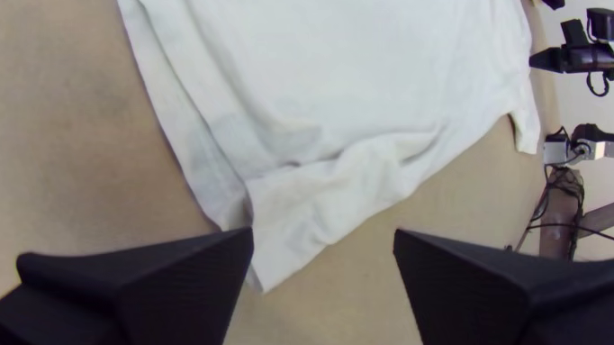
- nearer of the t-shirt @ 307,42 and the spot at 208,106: the spot at 208,106
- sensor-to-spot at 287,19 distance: 6.9 inches
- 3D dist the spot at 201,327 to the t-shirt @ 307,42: 6.7 inches
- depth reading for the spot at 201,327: 2.8 inches
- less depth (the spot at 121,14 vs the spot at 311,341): the spot at 121,14
